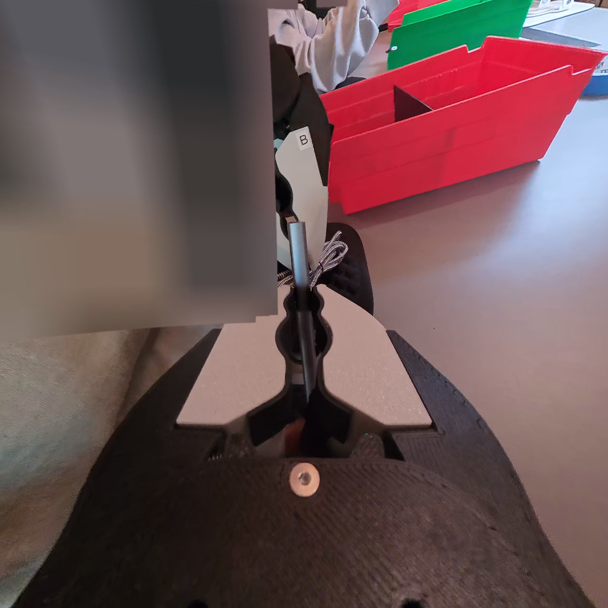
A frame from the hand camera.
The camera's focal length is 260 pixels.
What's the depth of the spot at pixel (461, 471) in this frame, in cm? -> about 5.5 cm
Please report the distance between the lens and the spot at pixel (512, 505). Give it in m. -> about 0.050 m
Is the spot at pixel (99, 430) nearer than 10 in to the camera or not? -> yes
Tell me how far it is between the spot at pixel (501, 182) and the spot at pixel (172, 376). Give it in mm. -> about 427 mm
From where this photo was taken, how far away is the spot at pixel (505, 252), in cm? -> about 26.1 cm
